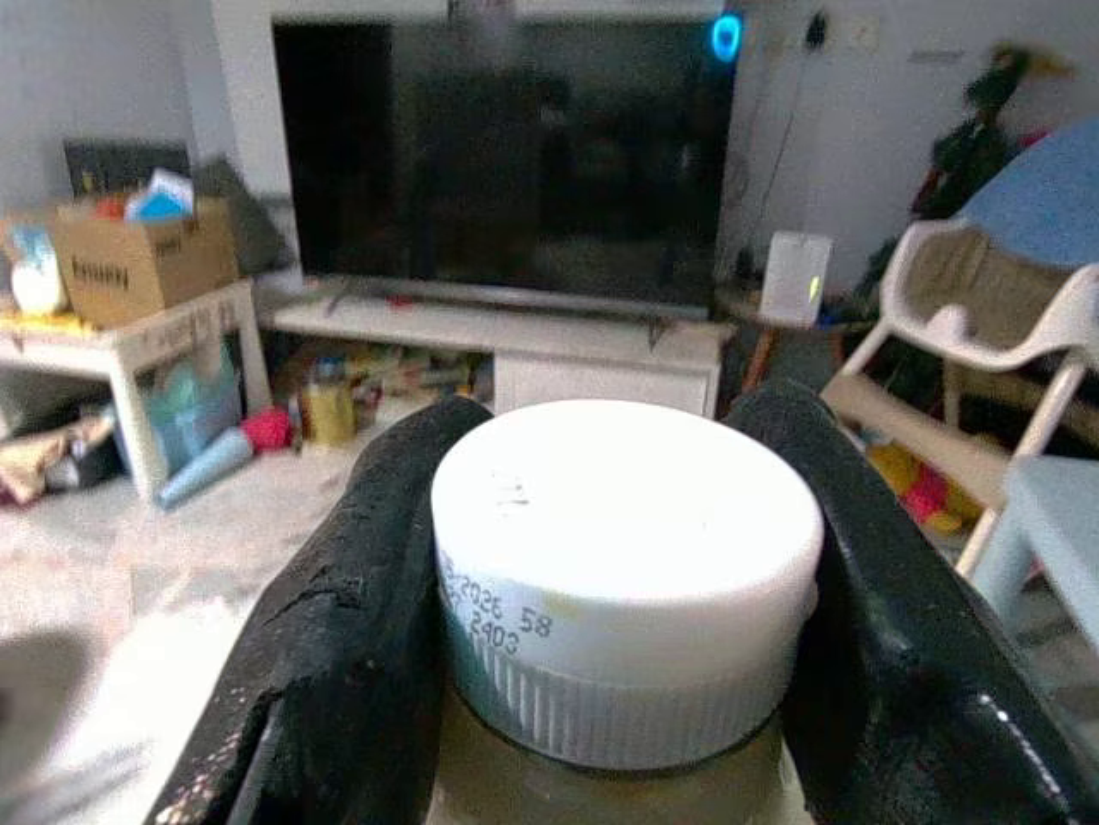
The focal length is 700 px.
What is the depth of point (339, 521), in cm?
6.8
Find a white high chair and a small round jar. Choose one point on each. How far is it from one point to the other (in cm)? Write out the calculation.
White high chair: at (989, 337), depth: about 108.0 cm
Small round jar: at (627, 576), depth: about 5.6 cm
Offset across the image: about 68.8 cm
Depth offset = 108.0 - 5.6 = 102.4 cm
Straight-line distance = sqrt(offset across the image^2 + depth offset^2) = sqrt(68.8^2 + 102.4^2) = 123.4 cm
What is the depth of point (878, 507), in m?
0.07
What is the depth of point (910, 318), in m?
1.17
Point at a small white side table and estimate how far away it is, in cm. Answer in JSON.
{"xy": [121, 370], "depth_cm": 136.3}
